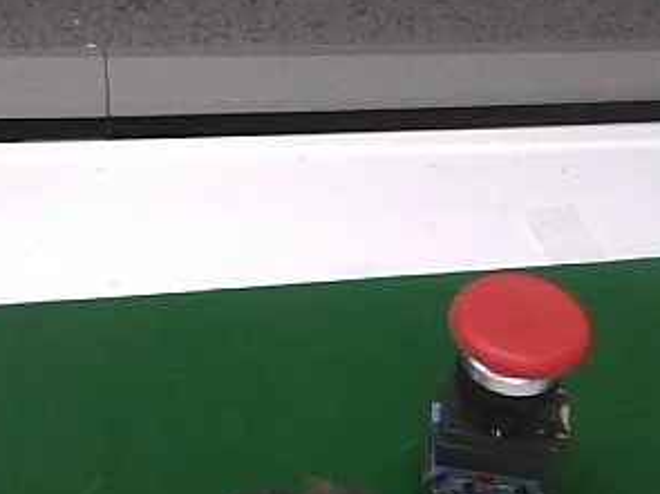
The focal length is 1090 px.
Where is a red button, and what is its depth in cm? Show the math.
Position in the image: (520, 325)
Opposite edges: (450, 326), (589, 326)
Size in pixels = 589 − 450 = 139 px
True size ≈ 3.8 cm
Depth = focal length × true size / size in pixels = 1090 × 3.8 / 139 = 29.8 cm
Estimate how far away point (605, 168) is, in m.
0.60
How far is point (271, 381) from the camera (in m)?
0.38
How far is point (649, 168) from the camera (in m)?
0.60
